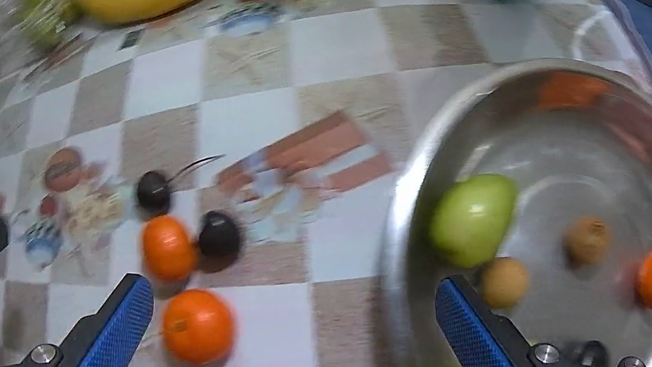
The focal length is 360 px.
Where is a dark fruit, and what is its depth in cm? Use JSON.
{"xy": [219, 236], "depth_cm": 18.9}
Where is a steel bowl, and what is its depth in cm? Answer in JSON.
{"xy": [583, 142], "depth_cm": 17.4}
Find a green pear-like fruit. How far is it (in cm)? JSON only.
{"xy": [471, 217], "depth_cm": 14.8}
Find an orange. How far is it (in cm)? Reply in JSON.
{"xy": [196, 318], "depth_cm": 16.2}
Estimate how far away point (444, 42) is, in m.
0.22
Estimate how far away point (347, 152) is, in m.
0.21
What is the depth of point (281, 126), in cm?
22.5
